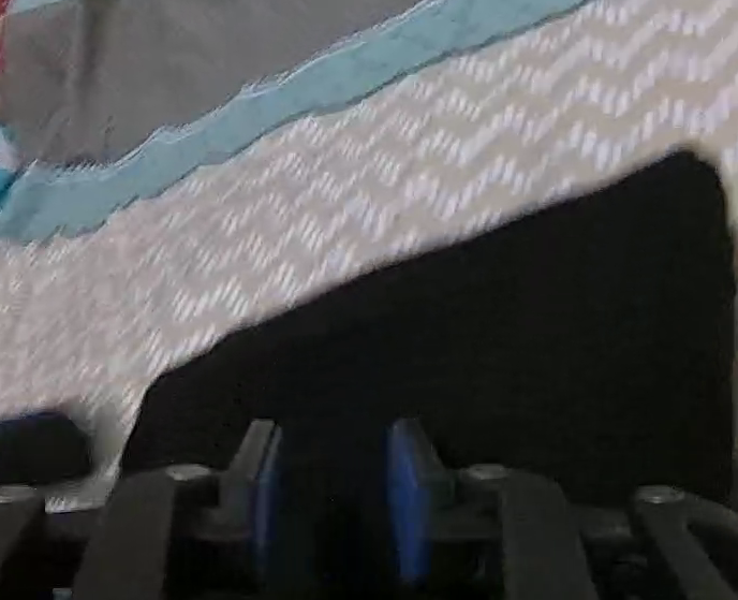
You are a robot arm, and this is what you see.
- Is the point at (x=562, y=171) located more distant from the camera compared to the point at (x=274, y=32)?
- no
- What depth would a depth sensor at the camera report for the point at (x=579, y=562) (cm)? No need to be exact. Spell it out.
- eight centimetres
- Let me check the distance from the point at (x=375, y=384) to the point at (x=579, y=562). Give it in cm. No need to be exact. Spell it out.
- twenty-one centimetres
